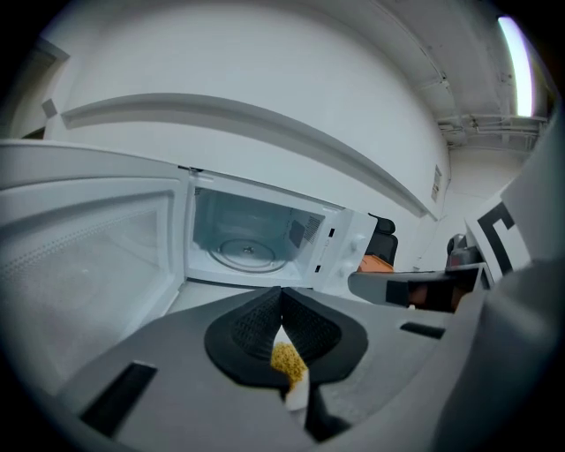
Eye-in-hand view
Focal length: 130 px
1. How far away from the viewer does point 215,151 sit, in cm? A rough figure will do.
Roughly 77 centimeters.
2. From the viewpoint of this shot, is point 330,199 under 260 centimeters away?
yes
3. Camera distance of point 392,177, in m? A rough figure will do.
Depth: 1.06 meters.
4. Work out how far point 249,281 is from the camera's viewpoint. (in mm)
About 297 millimeters.
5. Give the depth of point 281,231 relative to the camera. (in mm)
It's about 557 millimeters away.
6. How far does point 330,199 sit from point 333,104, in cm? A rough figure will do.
They're about 74 centimeters apart.
